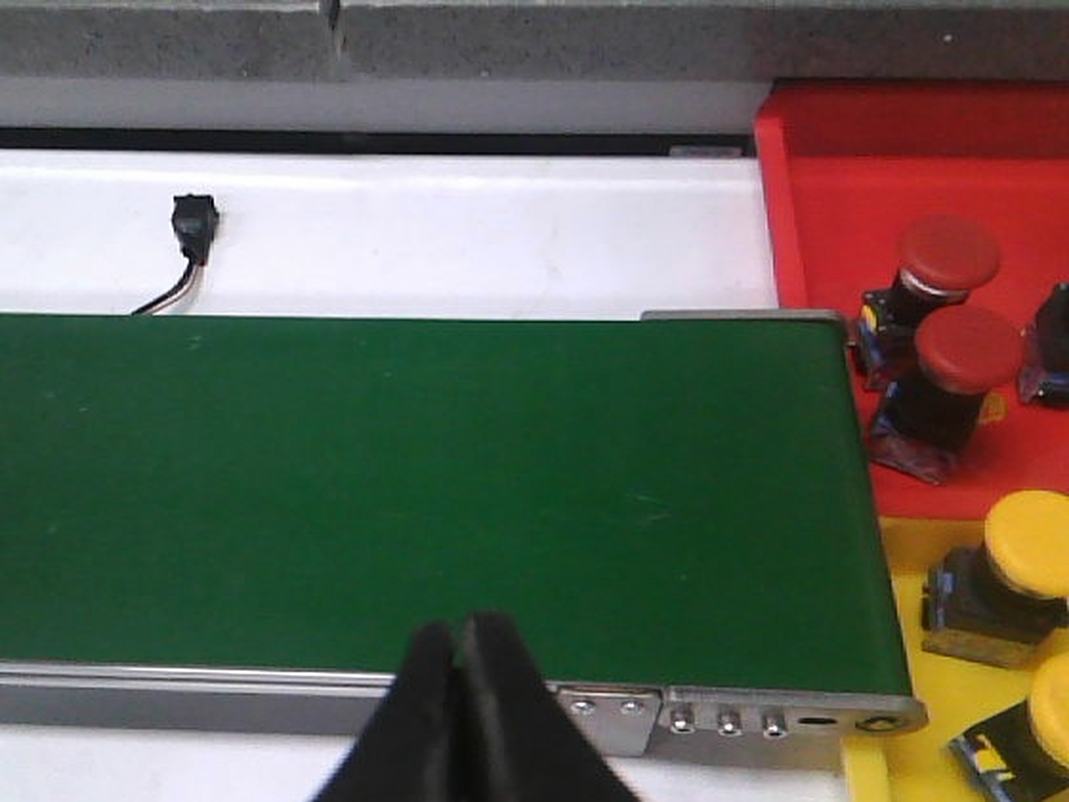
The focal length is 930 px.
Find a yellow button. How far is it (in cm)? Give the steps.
Pixel: (1027, 520)
Edges: (1027, 491), (1027, 590)
Apparent size = 590 - 491 = 99 px
Actual size: about 3.3 cm
Depth = focal length * actual size / apparent size = 930 * 3.3 / 99 = 31.0 cm
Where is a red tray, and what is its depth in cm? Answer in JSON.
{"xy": [859, 157], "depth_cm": 49.9}
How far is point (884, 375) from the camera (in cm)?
40.8
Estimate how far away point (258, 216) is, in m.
0.509
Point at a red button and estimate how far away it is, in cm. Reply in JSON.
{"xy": [968, 348], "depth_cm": 34.1}
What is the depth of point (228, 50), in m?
0.468
